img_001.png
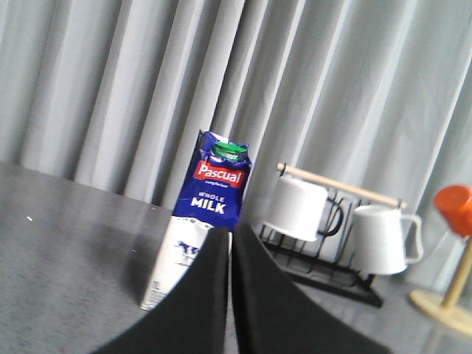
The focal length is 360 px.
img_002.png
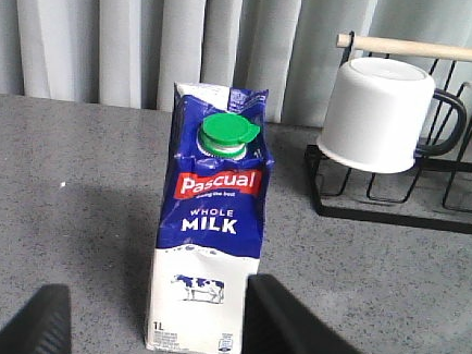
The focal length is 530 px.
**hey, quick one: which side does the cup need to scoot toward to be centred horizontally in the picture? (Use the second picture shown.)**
left

